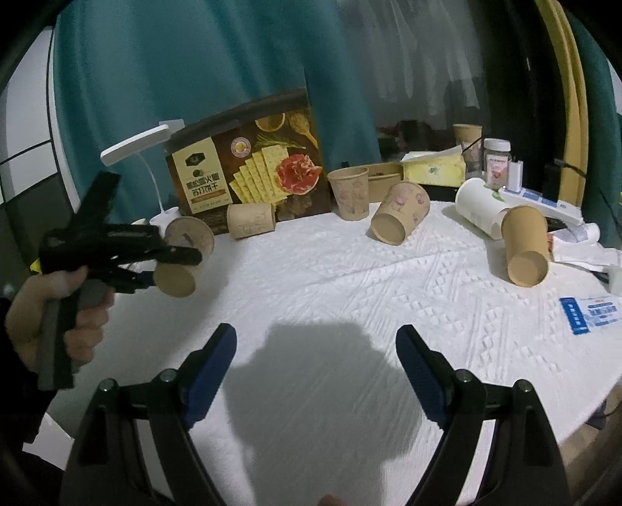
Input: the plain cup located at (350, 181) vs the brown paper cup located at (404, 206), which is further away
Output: plain cup
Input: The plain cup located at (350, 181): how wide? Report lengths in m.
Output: 0.059
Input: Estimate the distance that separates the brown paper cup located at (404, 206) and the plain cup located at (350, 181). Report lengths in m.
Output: 0.111
